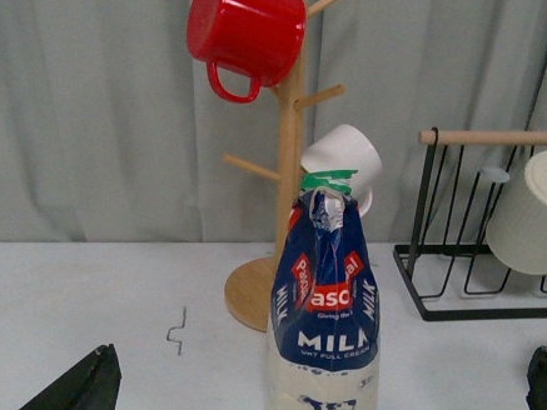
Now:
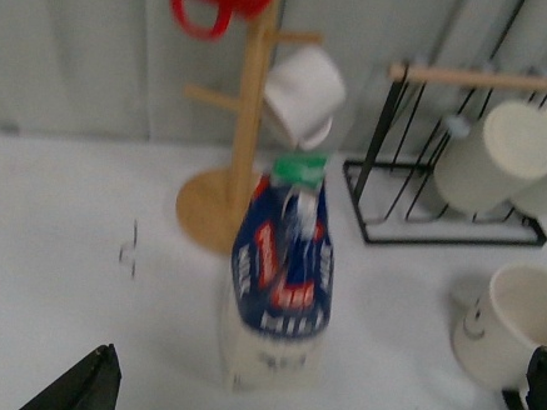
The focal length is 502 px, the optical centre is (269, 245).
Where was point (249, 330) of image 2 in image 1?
[288, 361]
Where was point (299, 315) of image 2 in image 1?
[337, 328]
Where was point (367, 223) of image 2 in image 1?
[423, 297]
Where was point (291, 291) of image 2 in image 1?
[323, 293]
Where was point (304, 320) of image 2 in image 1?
[344, 338]
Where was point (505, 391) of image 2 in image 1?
out of view
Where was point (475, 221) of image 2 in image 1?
[543, 292]
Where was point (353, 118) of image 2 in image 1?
[397, 202]
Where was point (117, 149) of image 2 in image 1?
[172, 249]
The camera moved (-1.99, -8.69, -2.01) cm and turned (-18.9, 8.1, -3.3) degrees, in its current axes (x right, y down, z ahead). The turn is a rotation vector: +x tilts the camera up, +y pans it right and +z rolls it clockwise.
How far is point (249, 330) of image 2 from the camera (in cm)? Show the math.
Same point in image 1: (288, 361)
Lens distortion: small
With the camera's turn undone = (288, 361) rotated by (18.9, -8.1, 3.3) degrees = (215, 192)
Disparity in y = 192 - 330 = -138 px
Pixels from centre = 192 - 245 = -53 px
Depth = (focal length × move down - pixels from centre × move ahead) / disparity = (502 × (-8.69) - (-53) × (-2.01)) / (-138) = (-4362.38 - 106.53) / (-138) = -4468.91 / (-138) = 32.4 cm
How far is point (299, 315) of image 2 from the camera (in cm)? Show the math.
Same point in image 1: (337, 328)
Lens distortion: small
With the camera's turn undone = (337, 328) rotated by (18.9, -8.1, 3.3) degrees = (265, 162)
Disparity in y = 162 - 315 = -153 px
Pixels from centre = 162 - 245 = -83 px
Depth = (focal length × move down - pixels from centre × move ahead) / disparity = (502 × (-8.69) - (-83) × (-2.01)) / (-153) = (-4362.38 - 166.83) / (-153) = -4529.21 / (-153) = 29.6 cm
